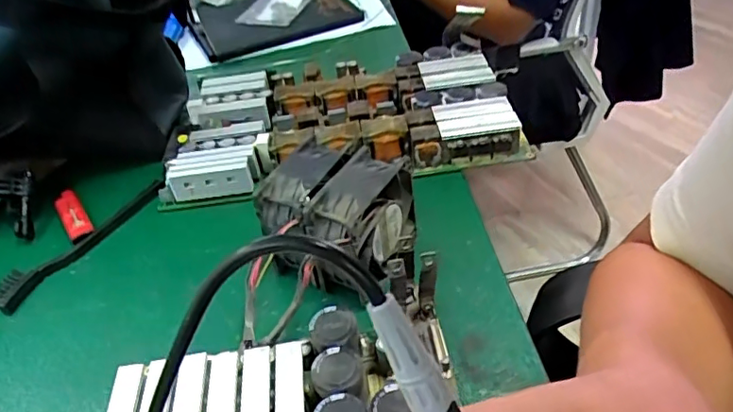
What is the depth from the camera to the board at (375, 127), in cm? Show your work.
Opposite edges: (164, 167), (519, 117)
True span across the view ≈ 35.9 cm
Span in the image = √((519 - 164)² + (167 - 117)²) = 359 px
Focal length ≈ 570 px
Distance from the camera = focal length · true span / span in the image = 570 · 35.9 / 359 = 57.0 cm
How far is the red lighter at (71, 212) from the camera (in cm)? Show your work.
Opposite edges: (61, 192), (83, 237)
True span across the view ≈ 4.6 cm
Span in the image = √((83 - 61)² + (237 - 192)²) = 50 px
Distance from the camera = focal length · true span / span in the image = 570 · 4.6 / 50 = 52.4 cm
